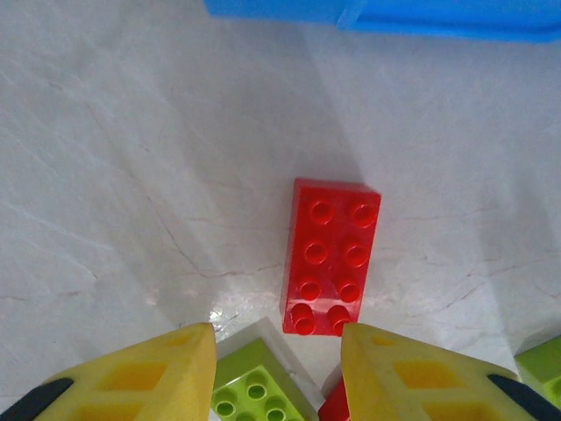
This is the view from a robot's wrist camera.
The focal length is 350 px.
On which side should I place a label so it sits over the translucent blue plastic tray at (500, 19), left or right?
Right.

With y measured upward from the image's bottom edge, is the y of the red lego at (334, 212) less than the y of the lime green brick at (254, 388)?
No.

